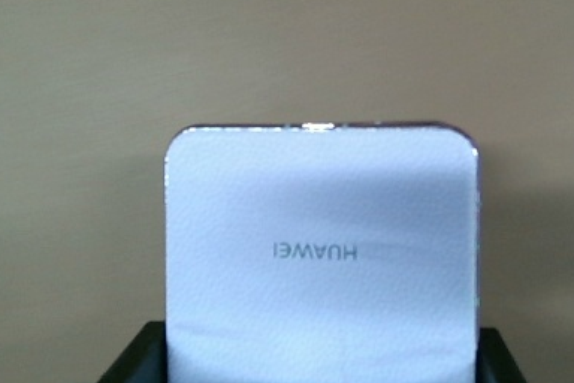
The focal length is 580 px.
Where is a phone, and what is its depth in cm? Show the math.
Pixel: (325, 238)
Endpoints: (166, 305), (477, 305)
Size in pixels = 477 − 166 = 311 px
Real size ≈ 7.4 cm
Distance = focal length × real size / size in pixels = 580 × 7.4 / 311 = 13.8 cm
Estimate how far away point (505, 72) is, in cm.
19.4
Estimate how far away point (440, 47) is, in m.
0.195
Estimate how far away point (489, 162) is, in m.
0.192
